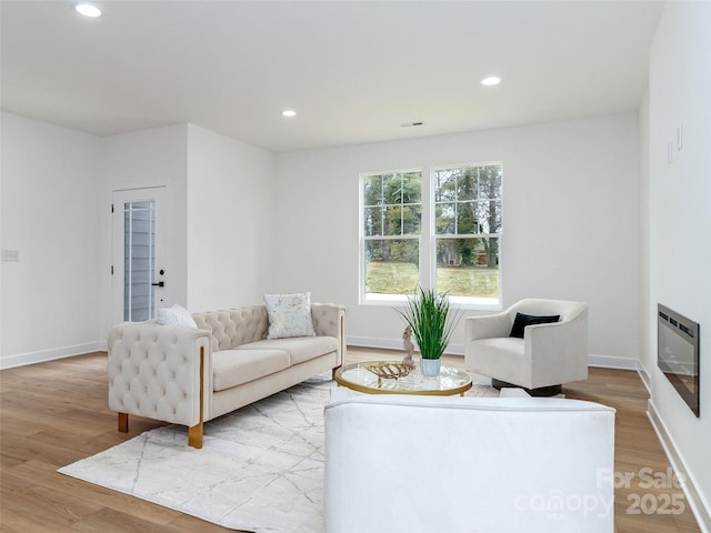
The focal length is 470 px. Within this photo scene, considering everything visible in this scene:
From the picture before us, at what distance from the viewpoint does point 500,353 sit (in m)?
3.98

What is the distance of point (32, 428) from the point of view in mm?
3234

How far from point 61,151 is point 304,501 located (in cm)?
530

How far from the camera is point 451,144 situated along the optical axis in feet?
19.1

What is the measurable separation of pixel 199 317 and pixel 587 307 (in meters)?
3.27

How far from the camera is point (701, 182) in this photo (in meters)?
2.07

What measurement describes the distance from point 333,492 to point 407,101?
4074mm

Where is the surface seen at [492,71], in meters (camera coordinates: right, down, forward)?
(1.14, -1.62, 3.89)

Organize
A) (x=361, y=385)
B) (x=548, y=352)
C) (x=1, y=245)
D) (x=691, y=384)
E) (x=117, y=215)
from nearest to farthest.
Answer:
(x=691, y=384) < (x=361, y=385) < (x=548, y=352) < (x=1, y=245) < (x=117, y=215)

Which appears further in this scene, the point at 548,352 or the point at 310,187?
the point at 310,187

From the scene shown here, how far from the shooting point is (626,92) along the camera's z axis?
14.4 feet

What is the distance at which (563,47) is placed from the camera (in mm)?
3445

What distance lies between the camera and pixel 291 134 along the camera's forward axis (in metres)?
5.90

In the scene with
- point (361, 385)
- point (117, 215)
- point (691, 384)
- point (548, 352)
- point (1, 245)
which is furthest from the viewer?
point (117, 215)

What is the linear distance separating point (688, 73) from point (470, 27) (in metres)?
1.38

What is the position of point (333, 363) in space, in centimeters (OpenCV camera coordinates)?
(-20, 92, 443)

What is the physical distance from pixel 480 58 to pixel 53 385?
4.66 meters

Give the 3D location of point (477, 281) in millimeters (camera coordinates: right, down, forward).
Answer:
(1499, 185, 5781)

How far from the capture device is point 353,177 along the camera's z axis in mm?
6414

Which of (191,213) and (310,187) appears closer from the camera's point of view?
(191,213)

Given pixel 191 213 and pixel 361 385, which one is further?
pixel 191 213

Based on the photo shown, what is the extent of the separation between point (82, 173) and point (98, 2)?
3.47m

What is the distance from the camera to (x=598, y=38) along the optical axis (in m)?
3.31
